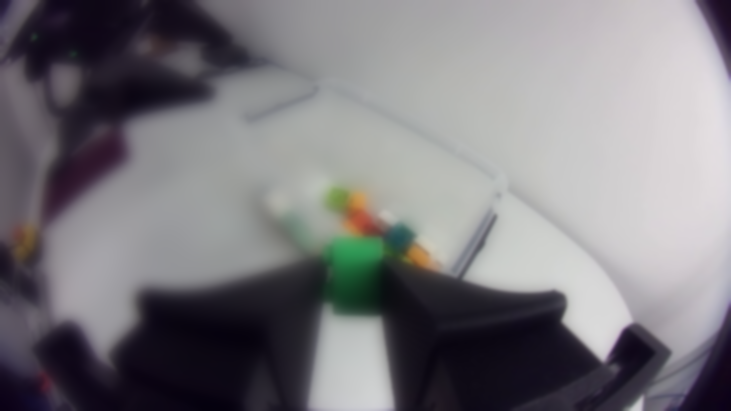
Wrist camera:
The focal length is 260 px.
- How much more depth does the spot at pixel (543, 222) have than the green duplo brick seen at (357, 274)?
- Depth-wise, the spot at pixel (543, 222) exceeds the green duplo brick seen at (357, 274) by 35.7 cm.
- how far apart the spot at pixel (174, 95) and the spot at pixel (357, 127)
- Measured in 3D, the distance from the spot at pixel (174, 95) to the spot at pixel (357, 127) is 25.9 cm.
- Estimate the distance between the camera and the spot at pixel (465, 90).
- The estimated depth of the spot at pixel (465, 90) from the camera is 47.3 cm.
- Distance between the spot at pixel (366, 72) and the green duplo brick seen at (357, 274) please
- The Euclidean distance from the spot at pixel (366, 72) to the green duplo brick seen at (357, 274) measures 61.7 cm.
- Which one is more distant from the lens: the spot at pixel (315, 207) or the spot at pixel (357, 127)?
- In this photo, of the spot at pixel (315, 207) and the spot at pixel (357, 127), the more distant one is the spot at pixel (357, 127).
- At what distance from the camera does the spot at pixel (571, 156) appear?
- Along the camera's viewing axis, the spot at pixel (571, 156) is 37.3 cm out.
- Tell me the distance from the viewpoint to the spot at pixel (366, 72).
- The distance from the camera to the spot at pixel (366, 72) comes out to 61.1 cm.
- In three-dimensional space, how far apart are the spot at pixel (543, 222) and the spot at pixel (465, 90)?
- Measured point to point, the spot at pixel (543, 222) and the spot at pixel (465, 90) are 33.2 cm apart.
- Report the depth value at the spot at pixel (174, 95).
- From the lens, the spot at pixel (174, 95) is about 13.8 cm away.
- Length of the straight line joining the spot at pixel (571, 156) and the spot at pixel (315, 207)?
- In the real scene, the spot at pixel (571, 156) and the spot at pixel (315, 207) are separated by 49.4 cm, point to point.
